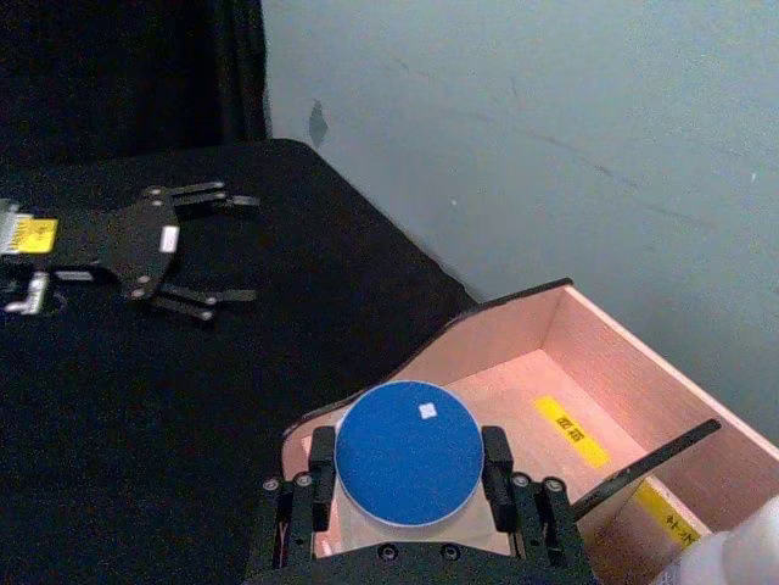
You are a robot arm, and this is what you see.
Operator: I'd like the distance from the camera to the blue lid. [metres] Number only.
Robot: 0.150
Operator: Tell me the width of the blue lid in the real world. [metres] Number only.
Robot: 0.047
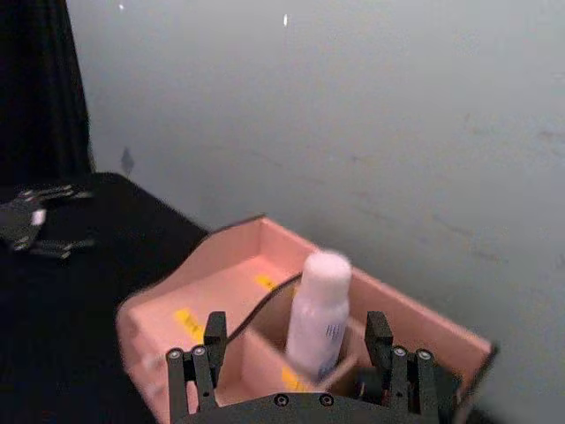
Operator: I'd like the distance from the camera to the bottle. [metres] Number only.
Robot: 0.254
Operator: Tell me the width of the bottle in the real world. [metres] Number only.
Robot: 0.044
